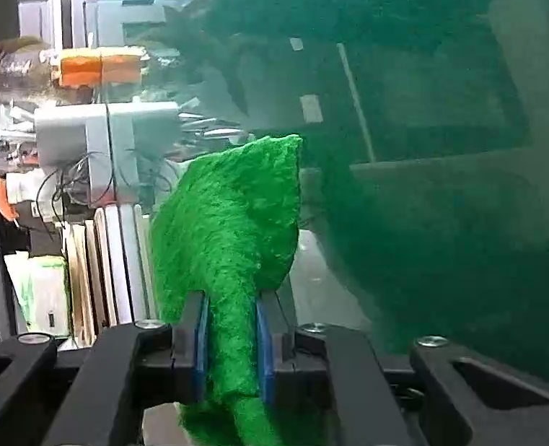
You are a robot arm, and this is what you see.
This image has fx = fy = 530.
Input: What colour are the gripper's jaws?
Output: Mostly black
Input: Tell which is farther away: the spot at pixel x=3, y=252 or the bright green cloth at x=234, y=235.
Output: It would be the spot at pixel x=3, y=252.
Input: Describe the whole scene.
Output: A black gripper holds a fuzzy green cloth against a glossy, dark greenish surface that shows reflections. On the left is a cluttered area with cables, pale objects and a row of thin upright items. The view looks turned on its side.
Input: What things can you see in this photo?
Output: A cloth, black gripper jaws, a glossy surface, cables and cluttered items
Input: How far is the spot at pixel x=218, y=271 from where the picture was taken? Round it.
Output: It's about 14 cm away.
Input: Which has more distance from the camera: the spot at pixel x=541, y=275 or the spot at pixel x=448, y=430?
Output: The spot at pixel x=541, y=275 is further away.
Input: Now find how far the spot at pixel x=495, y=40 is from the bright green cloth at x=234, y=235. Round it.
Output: I get 8 cm.
